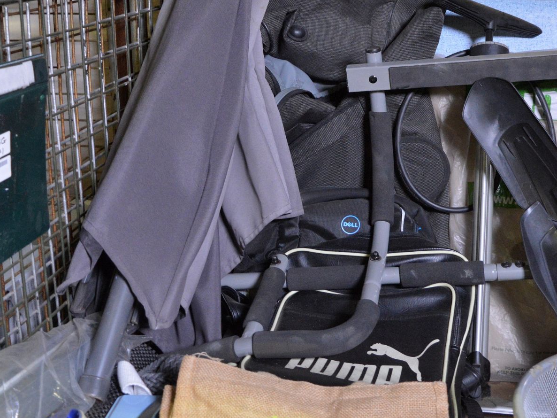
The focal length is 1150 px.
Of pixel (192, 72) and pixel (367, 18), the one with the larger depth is pixel (367, 18).
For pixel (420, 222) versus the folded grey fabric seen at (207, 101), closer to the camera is the folded grey fabric seen at (207, 101).
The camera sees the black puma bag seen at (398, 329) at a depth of 5.4 feet.
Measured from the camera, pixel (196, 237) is 5.1 feet away.
